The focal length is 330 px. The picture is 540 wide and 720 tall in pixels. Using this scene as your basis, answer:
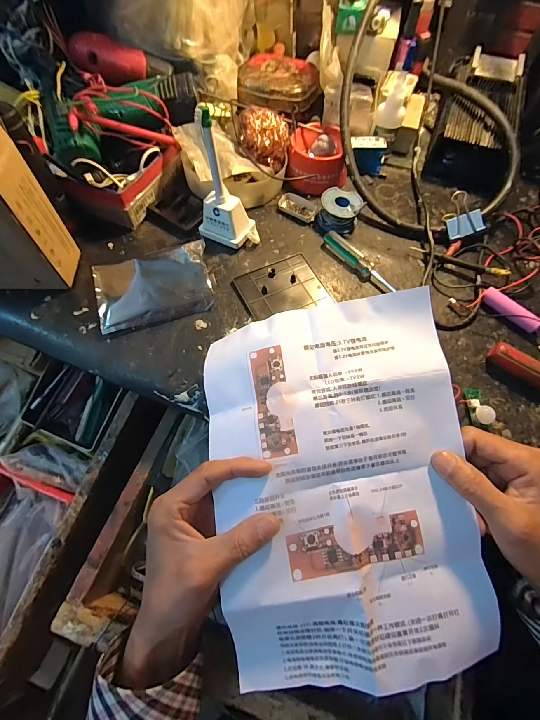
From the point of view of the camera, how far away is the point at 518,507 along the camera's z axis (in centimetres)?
23.5

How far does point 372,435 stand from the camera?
0.874ft

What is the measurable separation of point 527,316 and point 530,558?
0.835 ft

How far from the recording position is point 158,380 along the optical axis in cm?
34.1

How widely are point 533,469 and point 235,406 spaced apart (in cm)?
23.2

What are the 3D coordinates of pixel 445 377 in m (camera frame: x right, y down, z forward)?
(0.144, 0.014, 0.271)

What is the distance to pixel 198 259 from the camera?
1.267 ft

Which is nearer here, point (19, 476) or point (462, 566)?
point (462, 566)

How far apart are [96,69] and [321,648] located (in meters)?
0.635

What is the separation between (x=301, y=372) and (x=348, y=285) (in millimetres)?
172

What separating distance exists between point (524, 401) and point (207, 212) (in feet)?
1.328

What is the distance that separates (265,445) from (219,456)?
43 millimetres

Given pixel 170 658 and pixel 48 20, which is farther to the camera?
pixel 48 20

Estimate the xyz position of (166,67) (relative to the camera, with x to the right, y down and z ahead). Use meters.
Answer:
(-0.127, -0.359, 0.406)

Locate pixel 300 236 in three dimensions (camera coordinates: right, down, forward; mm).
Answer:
(39, -159, 426)

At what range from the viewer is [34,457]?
0.412 meters

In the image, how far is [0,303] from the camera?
0.372m

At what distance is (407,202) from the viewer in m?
0.463

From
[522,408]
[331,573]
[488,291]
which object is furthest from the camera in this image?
[488,291]

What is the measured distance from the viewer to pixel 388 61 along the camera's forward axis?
476mm

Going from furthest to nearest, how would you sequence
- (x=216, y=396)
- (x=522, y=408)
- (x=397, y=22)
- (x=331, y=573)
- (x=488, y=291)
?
(x=397, y=22)
(x=488, y=291)
(x=522, y=408)
(x=216, y=396)
(x=331, y=573)

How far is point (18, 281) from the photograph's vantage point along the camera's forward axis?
357 millimetres

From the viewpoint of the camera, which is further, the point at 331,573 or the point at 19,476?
the point at 19,476
